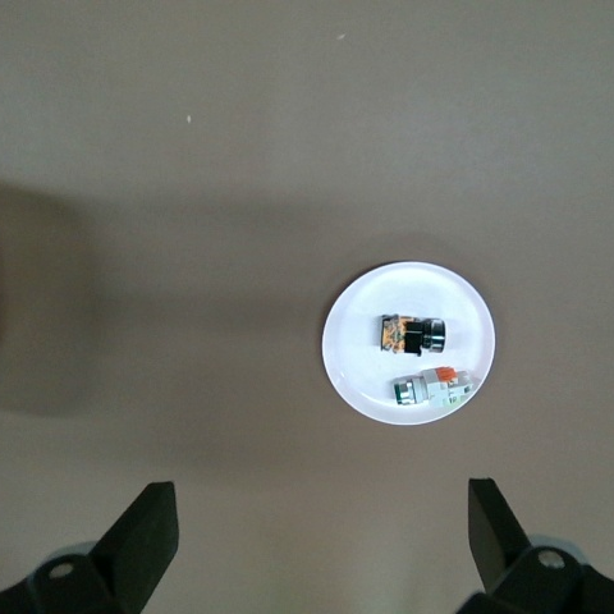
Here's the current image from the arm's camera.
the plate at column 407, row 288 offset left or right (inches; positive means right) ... 3
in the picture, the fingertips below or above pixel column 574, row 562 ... above
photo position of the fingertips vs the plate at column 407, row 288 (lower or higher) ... lower
